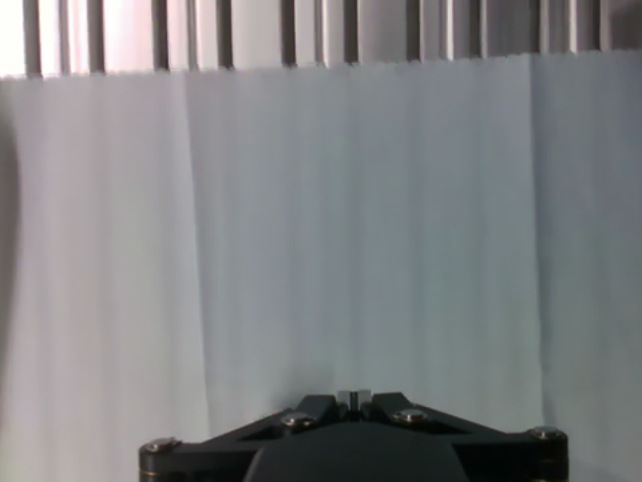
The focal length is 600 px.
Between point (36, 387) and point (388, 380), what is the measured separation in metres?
0.224

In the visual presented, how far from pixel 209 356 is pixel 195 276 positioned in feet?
0.172

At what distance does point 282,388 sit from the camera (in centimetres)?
39.5

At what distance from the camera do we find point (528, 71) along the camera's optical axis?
38.1 cm

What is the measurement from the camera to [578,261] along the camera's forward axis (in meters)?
0.385

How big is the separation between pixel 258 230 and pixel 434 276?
117 mm

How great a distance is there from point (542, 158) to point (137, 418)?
1.016ft

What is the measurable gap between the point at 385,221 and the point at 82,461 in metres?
0.247

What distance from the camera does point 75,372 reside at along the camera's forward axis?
0.400 m

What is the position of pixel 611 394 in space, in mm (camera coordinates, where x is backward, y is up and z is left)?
(-387, -101, -191)

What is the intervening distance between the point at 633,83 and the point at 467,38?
11.2 cm

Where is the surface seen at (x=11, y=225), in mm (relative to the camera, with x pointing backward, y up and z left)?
(-396, 10, 193)

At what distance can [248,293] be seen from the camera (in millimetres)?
394

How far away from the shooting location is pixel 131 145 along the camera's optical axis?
392 mm

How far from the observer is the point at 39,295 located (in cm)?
39.8

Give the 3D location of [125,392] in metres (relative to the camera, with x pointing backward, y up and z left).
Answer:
(-0.399, -0.097, 0.125)

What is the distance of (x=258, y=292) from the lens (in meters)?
0.393

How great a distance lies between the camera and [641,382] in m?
0.386
